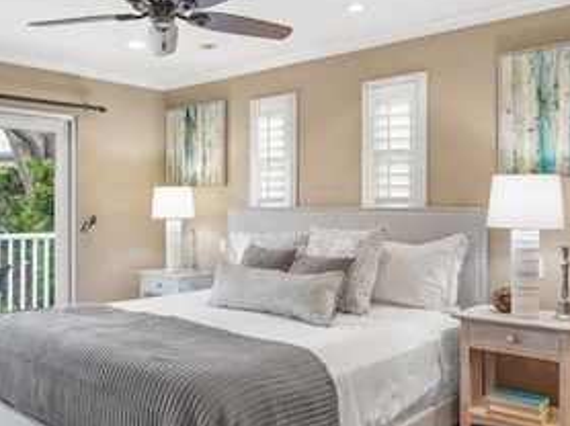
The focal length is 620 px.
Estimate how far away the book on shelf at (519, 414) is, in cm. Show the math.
Edge pixels: (487, 413), (550, 418)
Actual size: about 31.9 cm
Apparent size = sqrt((550 - 487)^2 + (418 - 413)^2) = 63 px
Distance from the camera = focal length * actual size / apparent size = 620 * 31.9 / 63 = 313.9 cm
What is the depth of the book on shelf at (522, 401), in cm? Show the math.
Edge pixels: (487, 394), (549, 408)
Actual size: about 32.6 cm
Apparent size = sqrt((549 - 487)^2 + (408 - 394)^2) = 64 px
Distance from the camera = focal length * actual size / apparent size = 620 * 32.6 / 64 = 315.8 cm
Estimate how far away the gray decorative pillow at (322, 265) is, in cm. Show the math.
Edge pixels: (292, 263), (351, 267)
Actual size: about 34.2 cm
Apparent size = sqrt((351 - 292)^2 + (267 - 263)^2) = 59 px
Distance from the camera = focal length * actual size / apparent size = 620 * 34.2 / 59 = 359.4 cm
